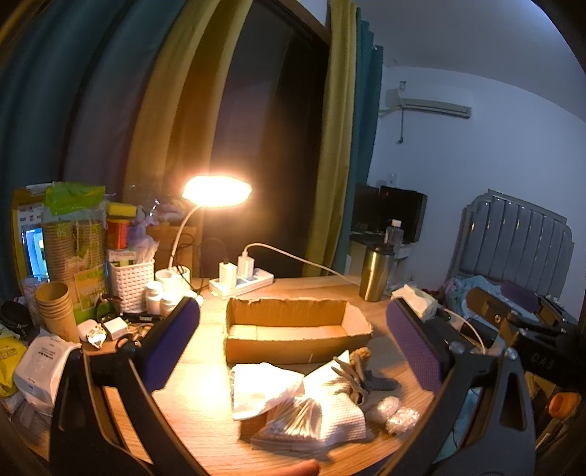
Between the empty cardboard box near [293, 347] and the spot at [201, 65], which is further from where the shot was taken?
spot at [201, 65]
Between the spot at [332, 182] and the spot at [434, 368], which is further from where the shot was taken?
spot at [332, 182]
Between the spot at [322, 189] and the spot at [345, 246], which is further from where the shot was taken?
spot at [345, 246]
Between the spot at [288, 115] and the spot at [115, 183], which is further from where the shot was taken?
spot at [288, 115]
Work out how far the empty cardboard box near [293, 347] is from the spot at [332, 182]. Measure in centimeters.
95.6
